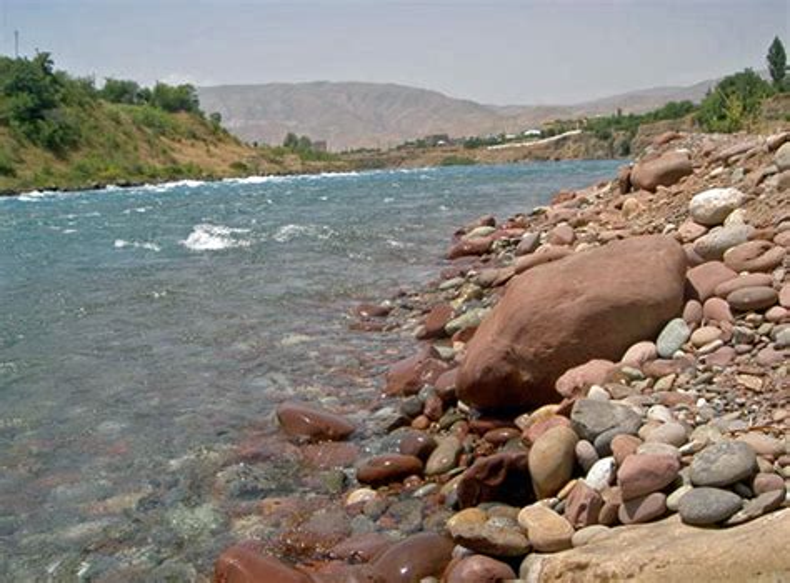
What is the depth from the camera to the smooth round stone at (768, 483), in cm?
366.2
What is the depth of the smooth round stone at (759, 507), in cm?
349.8
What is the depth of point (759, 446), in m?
3.970
